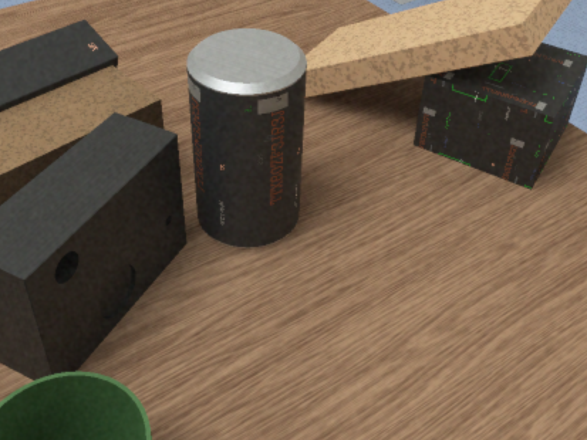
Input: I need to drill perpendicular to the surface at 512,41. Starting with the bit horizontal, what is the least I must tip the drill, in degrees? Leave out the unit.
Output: 0
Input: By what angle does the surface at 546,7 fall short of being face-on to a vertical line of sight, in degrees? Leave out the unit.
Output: 59
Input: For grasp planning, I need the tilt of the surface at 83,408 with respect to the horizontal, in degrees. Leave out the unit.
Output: 87
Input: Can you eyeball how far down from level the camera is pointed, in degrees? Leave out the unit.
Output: 44
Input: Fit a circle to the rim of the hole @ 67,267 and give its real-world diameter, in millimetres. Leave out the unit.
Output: 16
